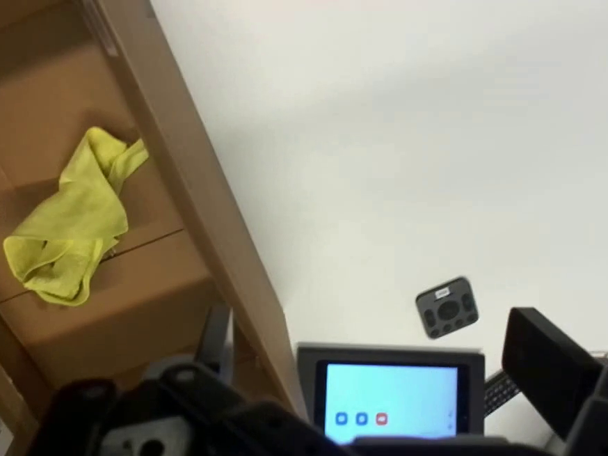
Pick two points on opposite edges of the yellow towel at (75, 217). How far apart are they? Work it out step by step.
Real size ≈ 19.7 cm
Edges: (32, 292), (120, 141)
Apparent size = √((120 - 32)² + (292 - 141)²) = 175 px
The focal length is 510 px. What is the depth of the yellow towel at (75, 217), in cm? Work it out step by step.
Distance from the camera = focal length · real size / apparent size = 510 · 19.7 / 175 = 57.4 cm
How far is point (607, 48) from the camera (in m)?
0.626
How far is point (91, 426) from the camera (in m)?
0.096
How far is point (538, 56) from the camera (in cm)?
62.4
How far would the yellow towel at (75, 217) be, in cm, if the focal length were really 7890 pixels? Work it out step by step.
Distance from the camera = focal length · real size / apparent size = 7890 · 19.7 / 175 = 888.2 cm
